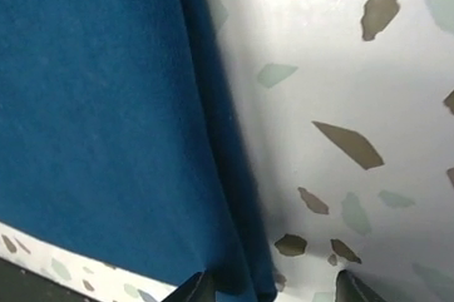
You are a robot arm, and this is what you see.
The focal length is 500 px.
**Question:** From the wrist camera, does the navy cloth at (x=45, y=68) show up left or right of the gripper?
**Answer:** left

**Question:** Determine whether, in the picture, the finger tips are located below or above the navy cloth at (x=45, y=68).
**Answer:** below

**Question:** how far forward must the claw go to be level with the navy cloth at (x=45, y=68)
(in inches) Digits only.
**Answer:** 1.5

